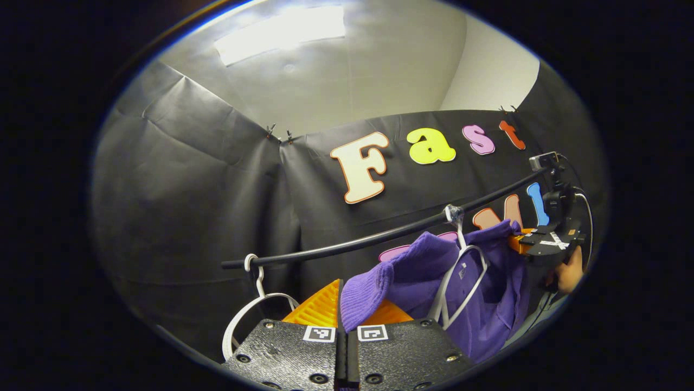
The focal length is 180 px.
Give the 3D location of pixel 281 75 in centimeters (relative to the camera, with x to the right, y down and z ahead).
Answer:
(-55.3, -117.4, 103.9)

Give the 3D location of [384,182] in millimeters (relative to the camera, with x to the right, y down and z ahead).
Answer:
(149, -68, 670)

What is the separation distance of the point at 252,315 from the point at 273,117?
1754 mm

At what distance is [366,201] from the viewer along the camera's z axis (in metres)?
0.66

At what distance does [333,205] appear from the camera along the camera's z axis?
0.67 metres

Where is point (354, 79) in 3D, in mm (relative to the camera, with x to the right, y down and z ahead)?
(78, -1217, 1236)

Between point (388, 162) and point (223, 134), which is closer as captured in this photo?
point (223, 134)

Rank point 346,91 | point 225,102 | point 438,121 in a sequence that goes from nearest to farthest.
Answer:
point 225,102 < point 438,121 < point 346,91

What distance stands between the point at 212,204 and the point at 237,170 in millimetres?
173

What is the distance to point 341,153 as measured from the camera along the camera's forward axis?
0.75 meters

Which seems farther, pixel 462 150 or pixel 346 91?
pixel 346 91

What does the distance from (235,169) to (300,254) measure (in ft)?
1.29

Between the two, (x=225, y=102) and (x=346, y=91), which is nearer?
(x=225, y=102)

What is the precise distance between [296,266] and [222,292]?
0.29m

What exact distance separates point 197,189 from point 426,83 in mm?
2094

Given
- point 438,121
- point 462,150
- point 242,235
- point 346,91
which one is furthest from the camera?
point 346,91

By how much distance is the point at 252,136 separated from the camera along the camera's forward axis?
0.59 metres

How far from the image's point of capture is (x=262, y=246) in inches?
16.92

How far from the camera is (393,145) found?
2.388 feet

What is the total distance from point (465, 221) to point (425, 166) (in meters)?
0.30

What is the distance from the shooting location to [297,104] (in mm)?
1381

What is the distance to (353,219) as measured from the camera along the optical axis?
64.0cm

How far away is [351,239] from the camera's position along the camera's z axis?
1.985 ft
